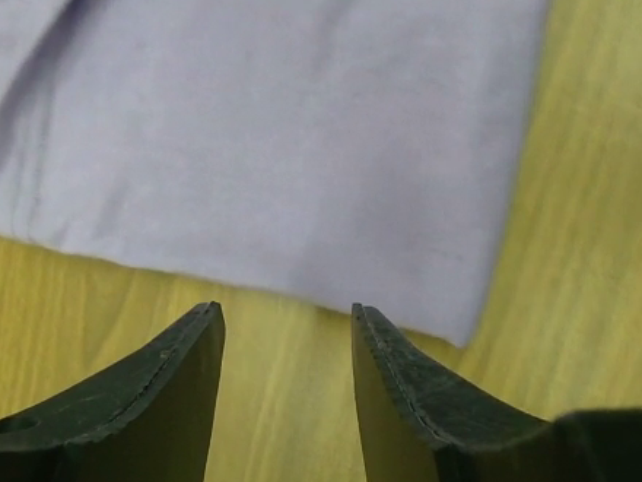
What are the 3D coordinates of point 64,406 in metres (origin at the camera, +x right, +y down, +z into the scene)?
(-0.037, 0.024, 0.080)

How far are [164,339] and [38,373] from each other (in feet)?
0.551

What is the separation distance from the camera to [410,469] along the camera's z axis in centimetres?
6.4

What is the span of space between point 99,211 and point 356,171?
0.107 m

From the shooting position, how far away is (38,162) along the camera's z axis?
236mm

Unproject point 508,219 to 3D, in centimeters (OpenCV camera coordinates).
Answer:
(6.5, -0.7, 20.0)

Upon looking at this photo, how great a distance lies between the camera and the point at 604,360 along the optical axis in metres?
0.198

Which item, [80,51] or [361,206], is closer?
[361,206]

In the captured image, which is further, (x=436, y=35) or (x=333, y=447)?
(x=333, y=447)

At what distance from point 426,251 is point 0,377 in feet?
0.647

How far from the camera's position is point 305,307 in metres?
0.219

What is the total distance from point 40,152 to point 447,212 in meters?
0.168

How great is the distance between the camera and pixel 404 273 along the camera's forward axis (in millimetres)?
201

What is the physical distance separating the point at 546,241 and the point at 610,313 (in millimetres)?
33

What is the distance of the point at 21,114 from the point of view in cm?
23.6

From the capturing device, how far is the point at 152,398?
0.084m

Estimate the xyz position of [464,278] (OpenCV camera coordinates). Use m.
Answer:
(0.049, 0.013, 0.195)

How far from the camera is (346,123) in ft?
0.676

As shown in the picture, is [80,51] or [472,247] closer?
[472,247]

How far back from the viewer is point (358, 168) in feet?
0.674

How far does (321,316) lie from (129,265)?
80 millimetres
